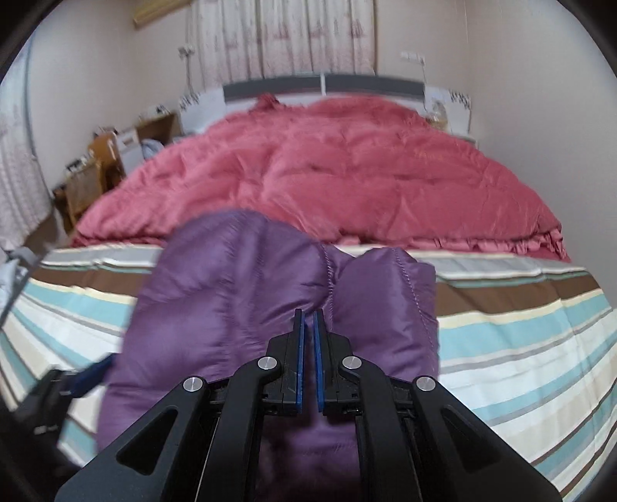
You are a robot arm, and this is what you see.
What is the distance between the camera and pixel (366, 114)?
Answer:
1.426 meters
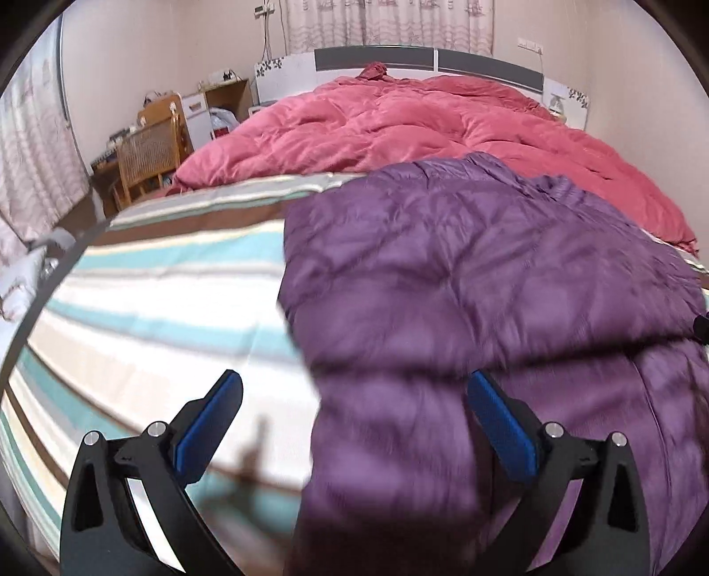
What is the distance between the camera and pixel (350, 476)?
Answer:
0.102 meters
